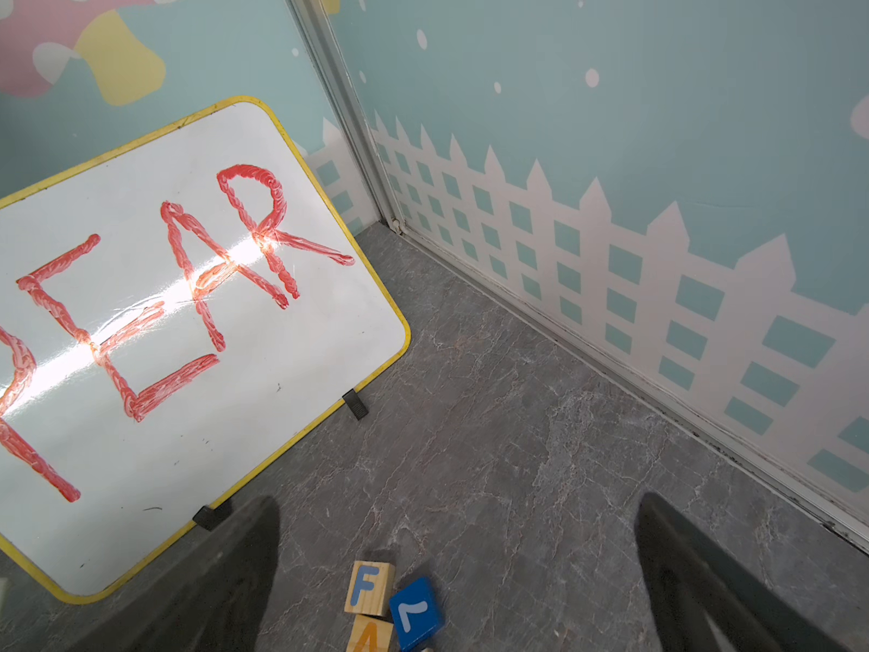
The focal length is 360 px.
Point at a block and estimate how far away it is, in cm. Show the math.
Location: (370, 587)
Edges: (350, 584), (391, 592)
Size in the image = √((391 − 350)² + (592 − 584)²) = 42 px
Real size ≈ 3.3 cm
Depth = focal length × real size / size in the image = 360 × 3.3 / 42 = 28.3 cm
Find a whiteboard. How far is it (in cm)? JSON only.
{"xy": [251, 388], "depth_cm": 34.9}
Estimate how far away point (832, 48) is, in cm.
15.2
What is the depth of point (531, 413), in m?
0.35
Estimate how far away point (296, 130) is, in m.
0.54
